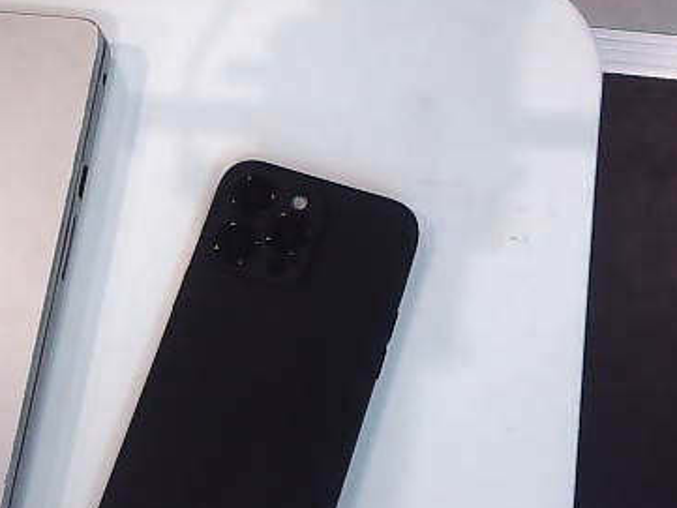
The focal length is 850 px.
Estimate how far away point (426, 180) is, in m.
0.33
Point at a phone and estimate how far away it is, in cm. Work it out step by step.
Position in the image: (257, 390)
Endpoints: (154, 364), (356, 431)
Apparent size = sqrt((356 - 154)**2 + (431 - 364)**2) = 213 px
Physical size ~ 7.6 cm
Distance = focal length * physical size / apparent size = 850 * 7.6 / 213 = 30.3 cm
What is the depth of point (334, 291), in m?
0.31
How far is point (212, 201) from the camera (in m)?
0.33
